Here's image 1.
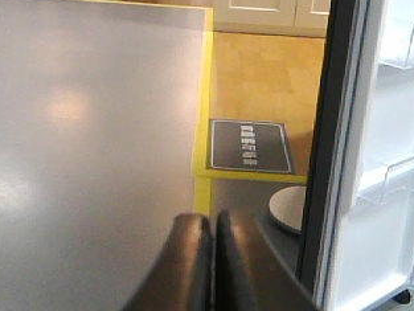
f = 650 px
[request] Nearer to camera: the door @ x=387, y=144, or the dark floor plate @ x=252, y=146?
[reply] the door
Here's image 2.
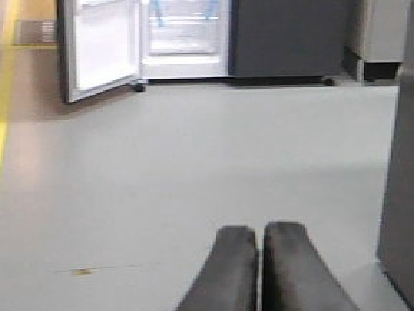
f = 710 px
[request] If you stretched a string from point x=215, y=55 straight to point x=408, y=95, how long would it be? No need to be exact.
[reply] about 5 ft
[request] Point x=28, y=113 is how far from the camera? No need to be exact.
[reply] about 8 ft
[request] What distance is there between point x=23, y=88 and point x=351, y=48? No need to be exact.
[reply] about 4 ft
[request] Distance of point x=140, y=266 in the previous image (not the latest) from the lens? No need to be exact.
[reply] about 6 ft
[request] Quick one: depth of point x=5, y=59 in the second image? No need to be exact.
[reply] about 10 ft
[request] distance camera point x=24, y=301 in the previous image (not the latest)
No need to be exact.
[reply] about 5 ft
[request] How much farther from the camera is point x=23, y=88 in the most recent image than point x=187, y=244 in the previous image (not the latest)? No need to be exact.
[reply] 9 ft
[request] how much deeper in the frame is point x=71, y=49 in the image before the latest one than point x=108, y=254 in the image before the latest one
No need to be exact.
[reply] about 5 ft
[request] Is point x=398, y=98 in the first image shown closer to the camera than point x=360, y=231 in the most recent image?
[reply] yes
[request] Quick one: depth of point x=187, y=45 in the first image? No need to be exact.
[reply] about 11 ft
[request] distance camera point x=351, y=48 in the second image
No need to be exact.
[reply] about 10 ft
